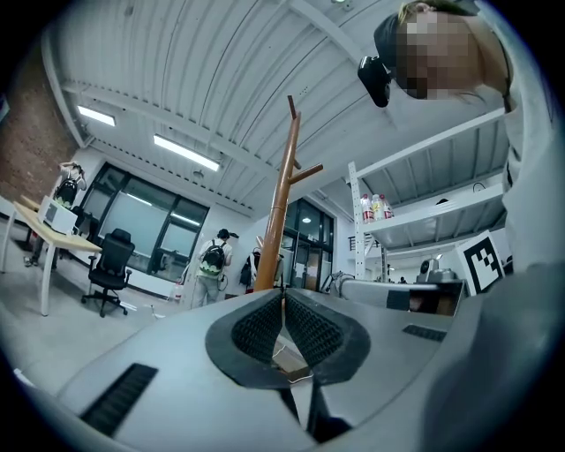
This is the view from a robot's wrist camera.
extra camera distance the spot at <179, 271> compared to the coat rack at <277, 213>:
8.2 ft
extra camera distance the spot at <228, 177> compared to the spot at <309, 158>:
2.2 ft
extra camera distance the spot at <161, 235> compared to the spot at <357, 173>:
5.8 ft
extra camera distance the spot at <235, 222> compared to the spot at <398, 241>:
9.1 ft
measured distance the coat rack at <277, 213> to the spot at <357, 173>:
3.0 ft
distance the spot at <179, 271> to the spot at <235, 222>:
6.4 ft
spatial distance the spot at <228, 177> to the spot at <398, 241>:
9.9 ft
